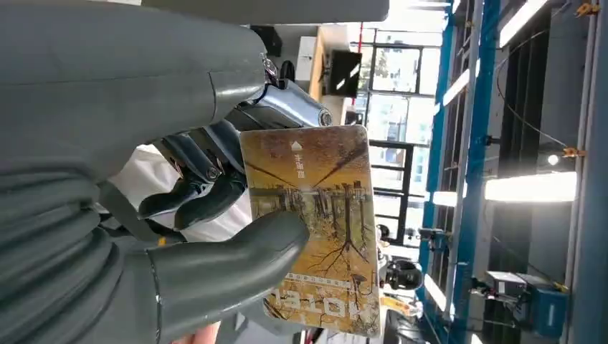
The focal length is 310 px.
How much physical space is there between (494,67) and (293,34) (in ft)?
6.984

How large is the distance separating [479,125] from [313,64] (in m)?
1.882

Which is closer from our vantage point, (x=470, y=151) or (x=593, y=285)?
(x=593, y=285)

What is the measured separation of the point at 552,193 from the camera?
185.3 cm

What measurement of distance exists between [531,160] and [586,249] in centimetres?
106.7

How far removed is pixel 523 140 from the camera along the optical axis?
248.0 centimetres

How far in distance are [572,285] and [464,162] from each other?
65.60 inches

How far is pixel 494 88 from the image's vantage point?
3.127m

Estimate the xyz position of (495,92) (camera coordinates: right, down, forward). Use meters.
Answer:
(1.912, -0.841, 3.125)

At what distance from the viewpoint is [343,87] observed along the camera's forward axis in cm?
246.2

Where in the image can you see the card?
(315, 229)

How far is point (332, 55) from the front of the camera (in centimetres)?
246.7

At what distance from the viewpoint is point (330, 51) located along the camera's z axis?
8.245 feet

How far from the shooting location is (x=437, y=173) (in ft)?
14.517

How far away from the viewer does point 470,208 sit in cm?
306.6

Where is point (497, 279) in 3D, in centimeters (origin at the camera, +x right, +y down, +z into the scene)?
(101.1, 56.9, 163.2)

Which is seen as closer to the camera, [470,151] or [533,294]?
[533,294]

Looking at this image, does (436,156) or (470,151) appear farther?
(436,156)
